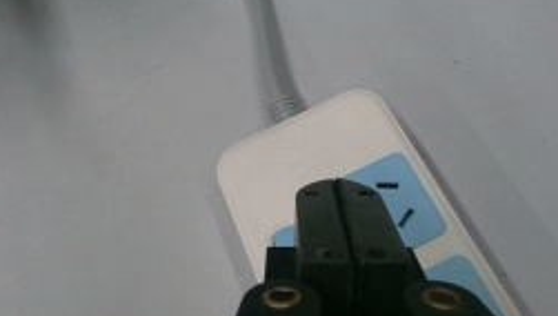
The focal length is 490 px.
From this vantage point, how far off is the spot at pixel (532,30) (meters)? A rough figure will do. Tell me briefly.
Around 0.22 m.
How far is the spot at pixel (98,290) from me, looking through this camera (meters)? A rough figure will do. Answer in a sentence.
I'd estimate 0.21 m.
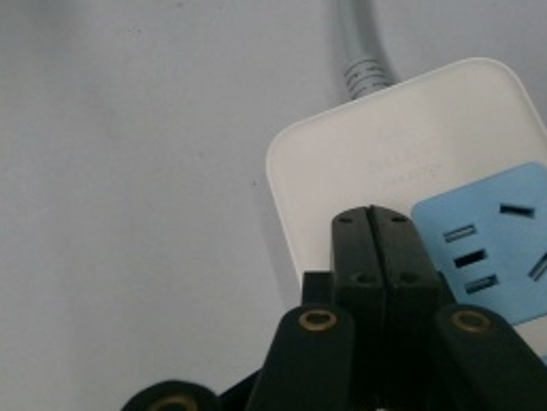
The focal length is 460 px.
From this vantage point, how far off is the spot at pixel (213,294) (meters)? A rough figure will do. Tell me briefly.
Around 0.15 m.
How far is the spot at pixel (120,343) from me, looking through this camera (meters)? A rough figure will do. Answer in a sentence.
I'd estimate 0.15 m.
